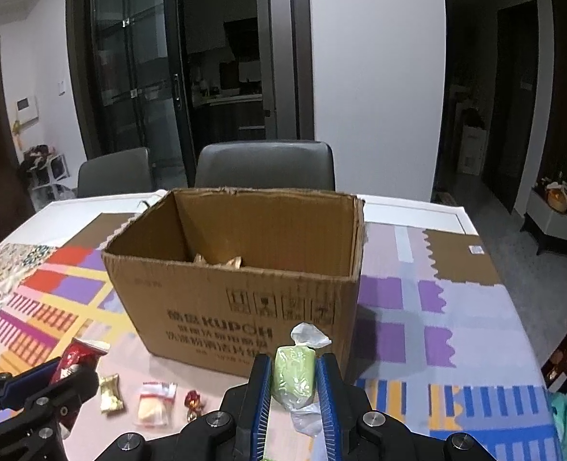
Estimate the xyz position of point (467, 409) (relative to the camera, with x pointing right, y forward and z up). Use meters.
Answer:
(0.191, 0.221, -0.175)

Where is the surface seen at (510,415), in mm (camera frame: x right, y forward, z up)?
(243, 200, -183)

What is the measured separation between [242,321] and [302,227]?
143 millimetres

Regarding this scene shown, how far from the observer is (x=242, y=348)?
251 mm

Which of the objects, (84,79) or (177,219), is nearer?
(177,219)

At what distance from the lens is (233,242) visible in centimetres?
37.4

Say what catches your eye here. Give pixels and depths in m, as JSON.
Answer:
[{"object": "yellow biscuit", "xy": [154, 404], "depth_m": 0.248}, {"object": "red-gold candy", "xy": [194, 402], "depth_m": 0.249}, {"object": "box", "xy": [236, 297], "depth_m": 0.217}, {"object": "gold packet", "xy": [111, 393], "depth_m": 0.256}, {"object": "pale green wrapped sweet", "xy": [293, 377], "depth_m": 0.109}]

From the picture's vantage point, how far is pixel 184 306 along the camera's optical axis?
0.789ft

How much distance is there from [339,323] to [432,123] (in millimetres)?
1302

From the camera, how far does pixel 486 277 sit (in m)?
0.40

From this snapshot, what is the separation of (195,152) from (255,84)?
2.15 metres

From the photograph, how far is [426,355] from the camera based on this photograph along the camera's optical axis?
290mm

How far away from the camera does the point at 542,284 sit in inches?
52.97

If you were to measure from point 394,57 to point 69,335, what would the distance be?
1423 millimetres

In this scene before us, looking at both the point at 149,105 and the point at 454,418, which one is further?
the point at 149,105

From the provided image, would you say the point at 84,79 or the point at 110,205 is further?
the point at 84,79

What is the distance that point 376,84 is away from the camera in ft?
3.85

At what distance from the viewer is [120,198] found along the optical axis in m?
0.83
